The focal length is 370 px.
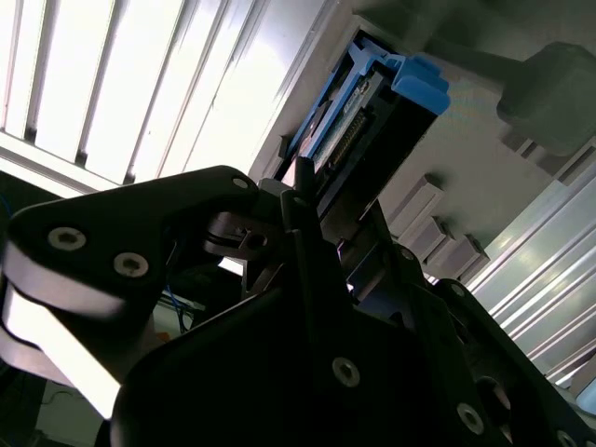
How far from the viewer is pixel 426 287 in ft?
0.364

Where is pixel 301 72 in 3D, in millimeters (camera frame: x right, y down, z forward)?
(3, -103, 255)

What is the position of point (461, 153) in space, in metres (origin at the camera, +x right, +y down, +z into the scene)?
(0.121, -0.050, 0.271)

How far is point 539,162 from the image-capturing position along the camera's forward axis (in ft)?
0.876

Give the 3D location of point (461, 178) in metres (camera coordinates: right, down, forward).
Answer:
(0.126, -0.033, 0.281)

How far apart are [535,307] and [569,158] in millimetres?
174

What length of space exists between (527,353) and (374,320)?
15.67 inches

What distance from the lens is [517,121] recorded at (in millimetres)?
128

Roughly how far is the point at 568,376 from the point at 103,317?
0.501 metres

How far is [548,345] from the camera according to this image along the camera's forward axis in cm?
38.5

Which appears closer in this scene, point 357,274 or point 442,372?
point 442,372

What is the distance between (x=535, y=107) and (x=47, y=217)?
14.4 centimetres

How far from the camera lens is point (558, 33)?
230mm

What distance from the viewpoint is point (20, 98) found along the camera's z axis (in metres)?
0.271

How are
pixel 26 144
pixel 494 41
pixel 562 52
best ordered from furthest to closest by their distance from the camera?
pixel 26 144, pixel 494 41, pixel 562 52

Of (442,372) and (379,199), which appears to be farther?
(379,199)

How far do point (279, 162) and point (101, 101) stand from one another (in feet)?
0.460

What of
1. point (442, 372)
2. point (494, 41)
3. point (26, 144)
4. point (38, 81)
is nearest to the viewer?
point (442, 372)

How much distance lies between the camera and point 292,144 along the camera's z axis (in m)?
0.264

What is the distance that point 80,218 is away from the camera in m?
0.075

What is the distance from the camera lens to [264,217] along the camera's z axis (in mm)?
114

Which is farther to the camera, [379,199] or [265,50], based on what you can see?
[379,199]

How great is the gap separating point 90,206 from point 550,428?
11.2 cm
